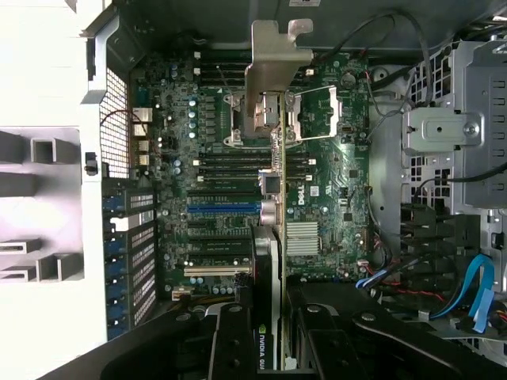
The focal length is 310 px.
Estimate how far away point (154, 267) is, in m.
0.404
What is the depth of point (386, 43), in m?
0.397
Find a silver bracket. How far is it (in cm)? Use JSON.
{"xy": [277, 58], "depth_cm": 12.1}
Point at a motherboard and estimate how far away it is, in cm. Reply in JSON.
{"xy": [208, 161], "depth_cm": 40.6}
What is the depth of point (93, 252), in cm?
26.0
